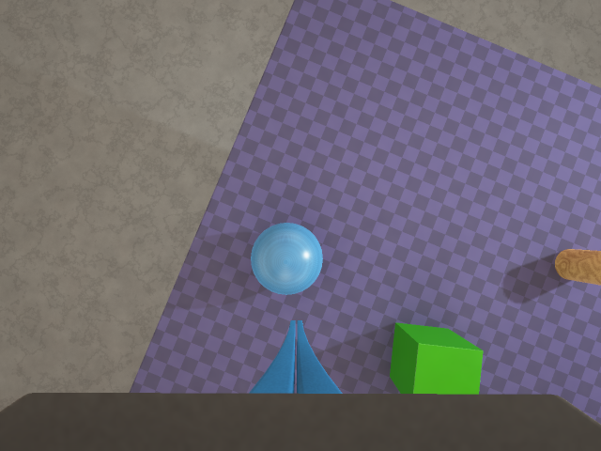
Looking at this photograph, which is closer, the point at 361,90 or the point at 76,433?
the point at 76,433

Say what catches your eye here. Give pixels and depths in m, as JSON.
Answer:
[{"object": "cube", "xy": [434, 361], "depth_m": 0.241}, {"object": "cylinder", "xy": [579, 265], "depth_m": 0.276}, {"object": "ball", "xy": [286, 258], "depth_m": 0.231}]

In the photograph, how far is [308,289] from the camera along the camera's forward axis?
297 mm

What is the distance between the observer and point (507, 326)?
0.984 feet

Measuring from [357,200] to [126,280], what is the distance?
0.881 m

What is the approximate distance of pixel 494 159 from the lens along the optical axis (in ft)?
0.998

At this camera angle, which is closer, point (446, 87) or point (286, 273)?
point (286, 273)

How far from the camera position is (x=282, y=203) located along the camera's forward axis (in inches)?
11.78

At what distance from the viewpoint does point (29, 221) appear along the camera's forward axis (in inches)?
35.36

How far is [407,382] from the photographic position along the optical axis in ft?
0.834

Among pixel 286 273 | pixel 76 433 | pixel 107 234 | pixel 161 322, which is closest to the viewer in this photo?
pixel 76 433

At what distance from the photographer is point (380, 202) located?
0.301m

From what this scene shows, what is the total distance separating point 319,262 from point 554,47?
1.247 metres

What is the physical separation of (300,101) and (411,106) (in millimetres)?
119

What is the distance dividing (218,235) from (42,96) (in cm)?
105.2

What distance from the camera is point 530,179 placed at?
30.4 centimetres

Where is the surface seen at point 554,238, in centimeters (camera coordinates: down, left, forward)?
(1.4, -27.3, 30.3)

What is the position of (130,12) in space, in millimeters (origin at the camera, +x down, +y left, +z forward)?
(-693, 552, 919)
